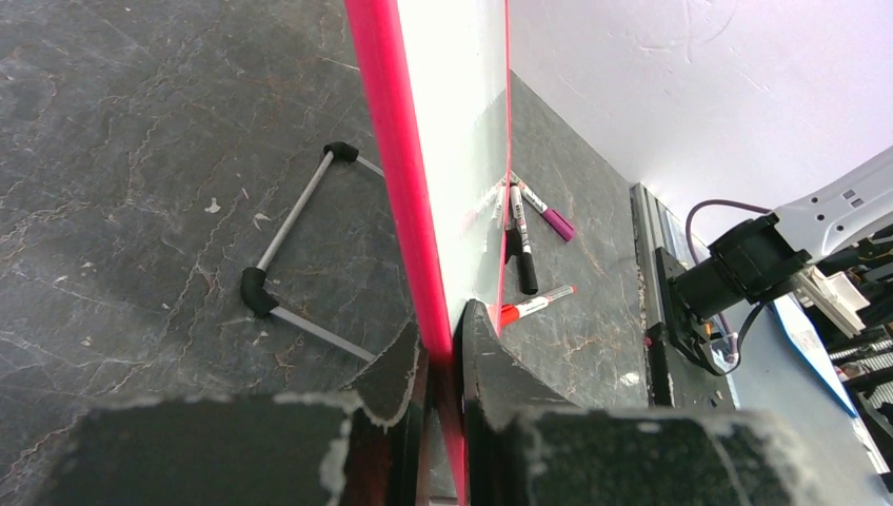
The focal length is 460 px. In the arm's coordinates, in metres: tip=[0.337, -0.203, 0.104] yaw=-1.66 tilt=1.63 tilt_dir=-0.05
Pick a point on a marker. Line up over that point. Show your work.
Marker: at (556, 220)
Where the gripper would land: (447, 311)
Error right in the image ≈ 0.203 m
Error up in the image ≈ 0.270 m
Image right, in the arm's axes = (cos(yaw), sin(yaw)) = (cos(-1.66), sin(-1.66)) = (-0.089, -0.996)
Image up, in the arm's axes = (-sin(yaw), cos(yaw)) = (0.996, -0.089)
Move = error right * image right + error up * image up = 0.203 * (-0.089, -0.996) + 0.270 * (0.996, -0.089) = (0.251, -0.226) m
Goal = tip + move = (0.337, -0.203) + (0.251, -0.226) = (0.588, -0.429) m
Length of the move = sqrt(0.251^2 + (-0.226)^2) = 0.338 m
Lined up before the move (within 0.02 m)? 0.338 >= 0.02, so no
